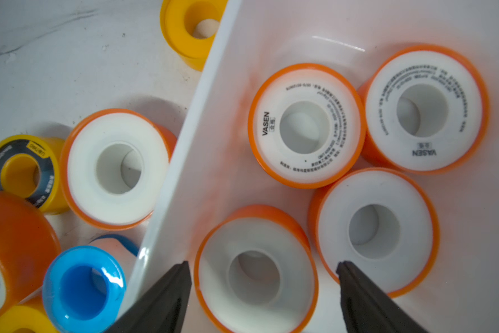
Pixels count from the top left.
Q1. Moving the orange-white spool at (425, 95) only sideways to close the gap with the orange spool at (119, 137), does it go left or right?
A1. left

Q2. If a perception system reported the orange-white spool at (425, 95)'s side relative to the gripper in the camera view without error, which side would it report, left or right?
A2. right

